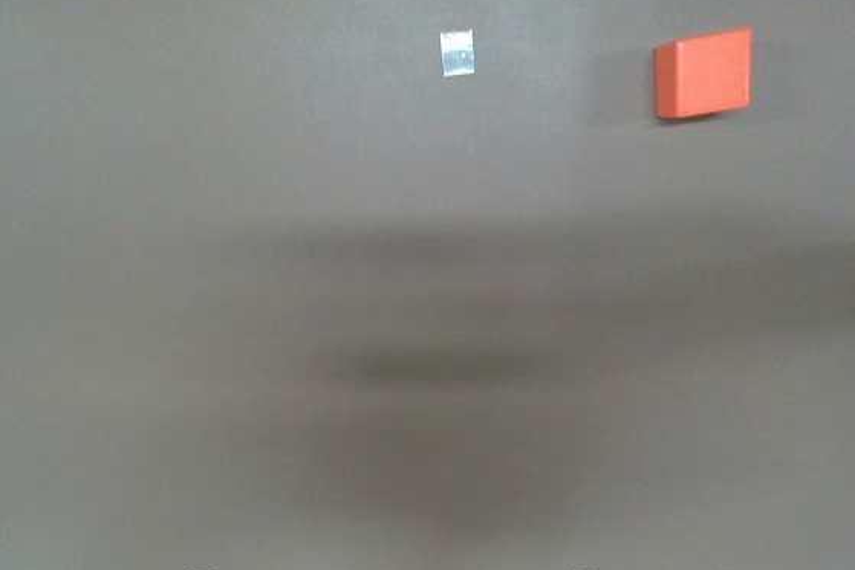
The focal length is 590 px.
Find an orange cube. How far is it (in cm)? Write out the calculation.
Pixel: (701, 69)
Endpoints: (698, 35), (710, 112)
Size in the image = sqrt((710 - 698)**2 + (112 - 35)**2) = 78 px
Real size ~ 5.0 cm
Distance from the camera = focal length * real size / size in the image = 590 * 5.0 / 78 = 37.8 cm
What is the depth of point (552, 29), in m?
0.437
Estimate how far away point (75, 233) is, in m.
0.509
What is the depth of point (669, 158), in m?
0.468
